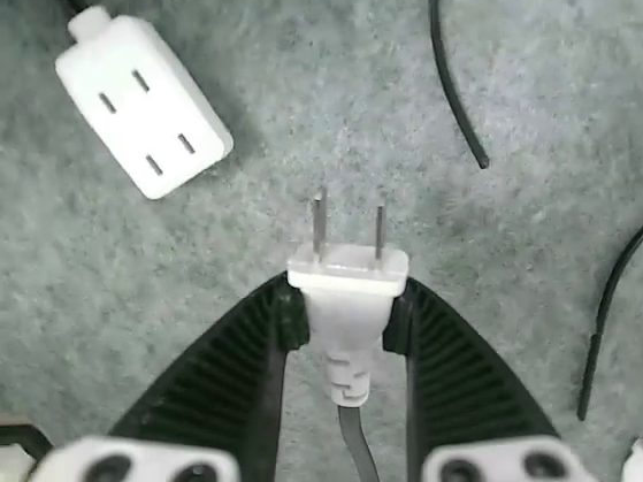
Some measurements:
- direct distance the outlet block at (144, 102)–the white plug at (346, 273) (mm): 87
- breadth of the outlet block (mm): 33
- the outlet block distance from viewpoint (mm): 158
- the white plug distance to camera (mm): 122
